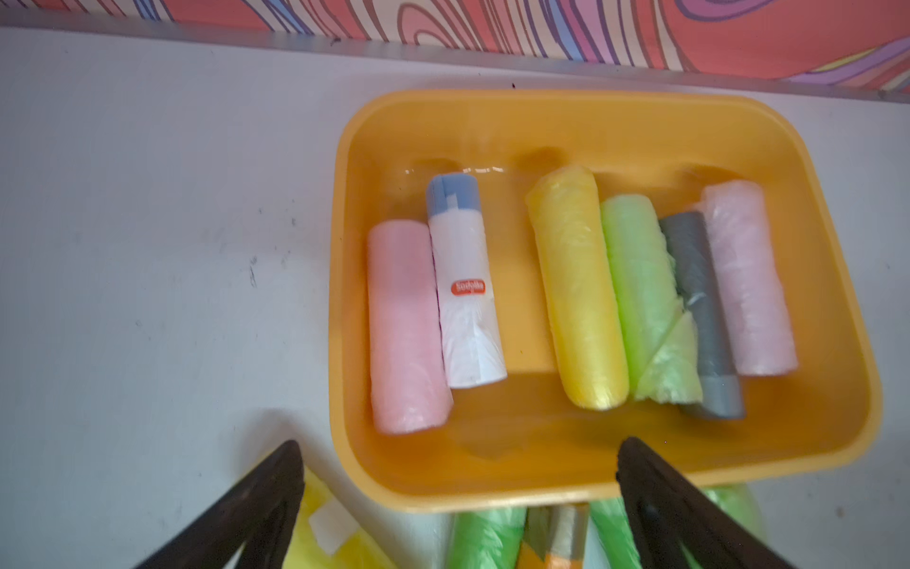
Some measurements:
In this image, which is closer: the pink roll located at (412, 396) or the yellow roll located at (564, 204)?

the pink roll

Can you estimate how wide the pink roll located at (412, 396) actually is?

~4.8cm

In this picture, how far from the camera is the storage box located at (519, 447)?

~22.5cm

